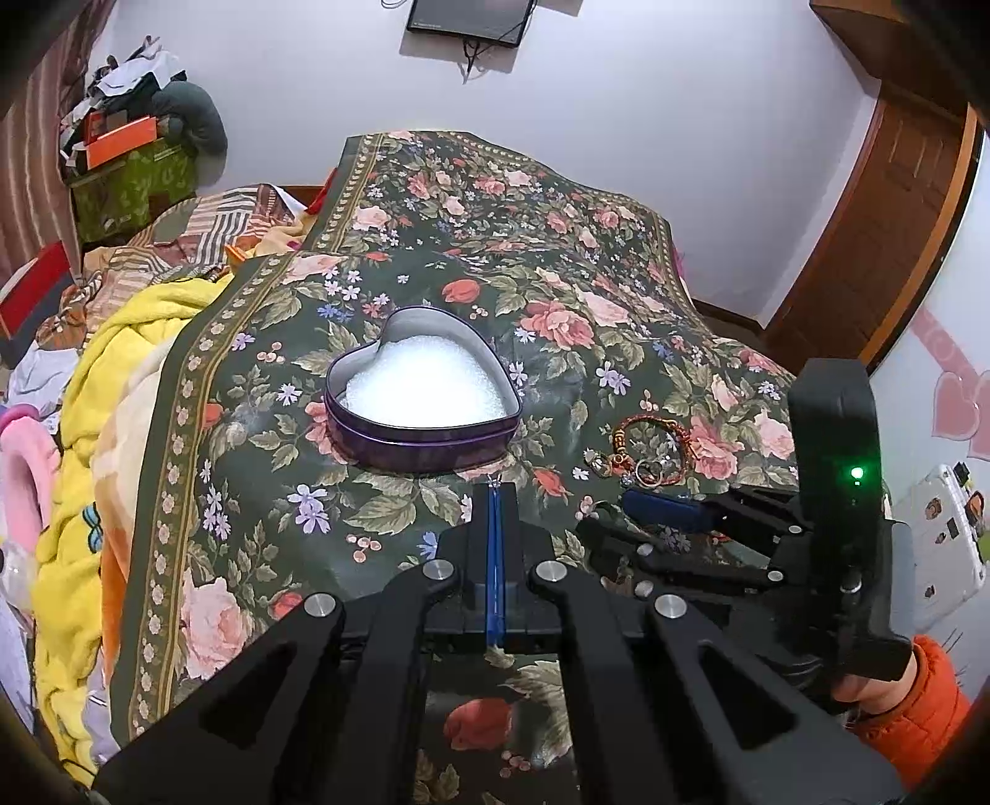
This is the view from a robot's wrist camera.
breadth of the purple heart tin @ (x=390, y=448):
9.7 centimetres
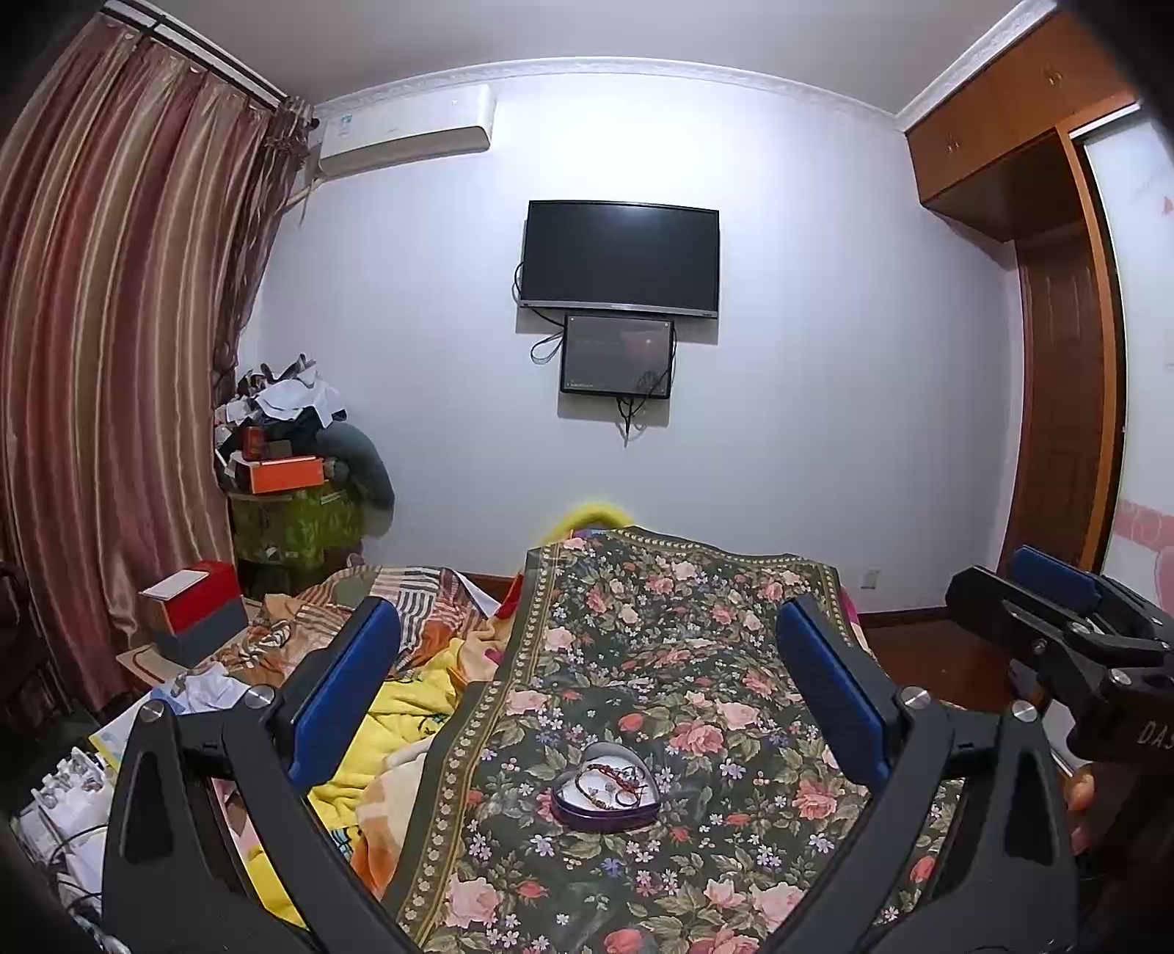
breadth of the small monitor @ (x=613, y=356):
38.8 centimetres
